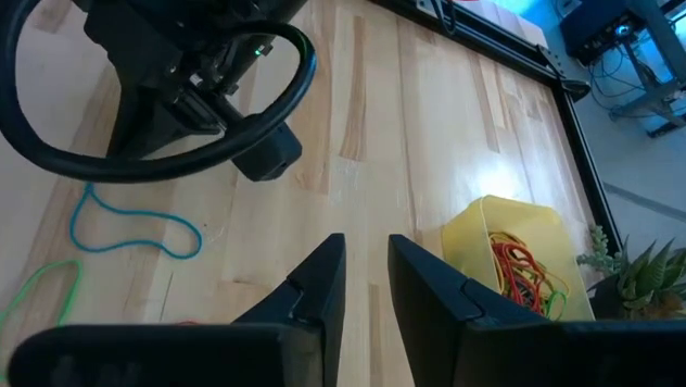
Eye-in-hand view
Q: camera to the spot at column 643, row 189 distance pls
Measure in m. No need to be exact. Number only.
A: 2.6
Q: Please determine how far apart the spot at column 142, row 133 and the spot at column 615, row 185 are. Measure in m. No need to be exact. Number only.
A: 3.0
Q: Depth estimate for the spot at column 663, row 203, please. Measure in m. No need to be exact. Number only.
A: 2.7
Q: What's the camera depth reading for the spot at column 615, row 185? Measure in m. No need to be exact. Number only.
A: 2.5
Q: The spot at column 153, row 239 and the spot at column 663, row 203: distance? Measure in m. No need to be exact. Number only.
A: 3.5
